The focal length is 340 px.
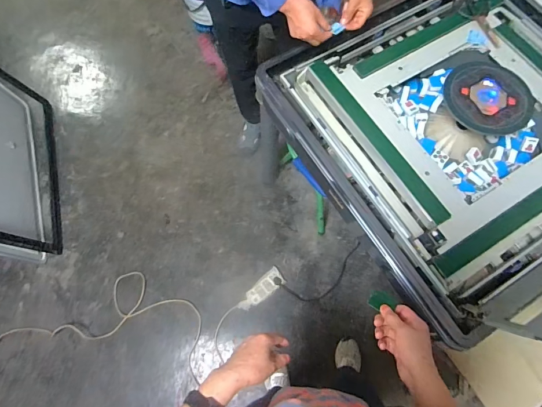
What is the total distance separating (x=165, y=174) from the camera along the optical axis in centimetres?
170.6

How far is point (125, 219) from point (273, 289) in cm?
76.5

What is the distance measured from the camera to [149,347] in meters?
1.44

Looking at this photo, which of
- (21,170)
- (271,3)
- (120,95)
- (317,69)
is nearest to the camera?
(271,3)

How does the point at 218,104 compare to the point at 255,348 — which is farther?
the point at 218,104

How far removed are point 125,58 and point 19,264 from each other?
3.915 feet

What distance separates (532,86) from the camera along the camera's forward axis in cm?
102.2

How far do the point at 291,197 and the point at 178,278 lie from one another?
2.115 feet

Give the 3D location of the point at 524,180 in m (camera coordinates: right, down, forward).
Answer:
(0.678, -0.063, 0.922)

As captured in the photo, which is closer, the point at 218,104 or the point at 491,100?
the point at 491,100

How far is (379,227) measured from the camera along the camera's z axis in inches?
34.75

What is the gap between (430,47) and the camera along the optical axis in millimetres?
1068

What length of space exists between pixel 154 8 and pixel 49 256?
1457mm

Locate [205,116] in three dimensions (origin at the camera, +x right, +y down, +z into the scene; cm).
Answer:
(-33.2, -44.0, 173.8)

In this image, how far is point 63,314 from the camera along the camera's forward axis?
1462 millimetres

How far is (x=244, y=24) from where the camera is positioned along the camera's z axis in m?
1.22

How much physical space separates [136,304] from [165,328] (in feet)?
0.53

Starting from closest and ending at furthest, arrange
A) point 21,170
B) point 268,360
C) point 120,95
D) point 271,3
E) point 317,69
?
point 268,360
point 271,3
point 317,69
point 21,170
point 120,95

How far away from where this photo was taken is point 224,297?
4.977ft

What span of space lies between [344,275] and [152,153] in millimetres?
1116

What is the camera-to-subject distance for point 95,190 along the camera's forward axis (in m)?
1.67

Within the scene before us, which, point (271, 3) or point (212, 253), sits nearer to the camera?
point (271, 3)

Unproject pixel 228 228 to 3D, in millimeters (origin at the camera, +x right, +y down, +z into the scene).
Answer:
(-198, 117, 1604)
